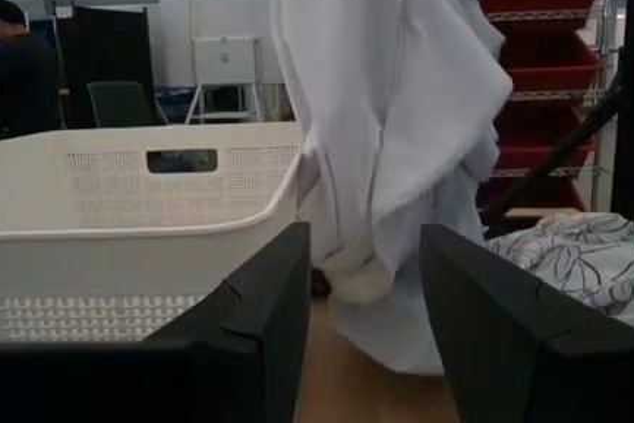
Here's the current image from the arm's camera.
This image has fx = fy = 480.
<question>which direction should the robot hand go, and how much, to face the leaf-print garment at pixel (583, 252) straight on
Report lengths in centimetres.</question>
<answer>18.1 cm right, then 12.9 cm down</answer>
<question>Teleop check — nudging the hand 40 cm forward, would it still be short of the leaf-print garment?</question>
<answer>no</answer>
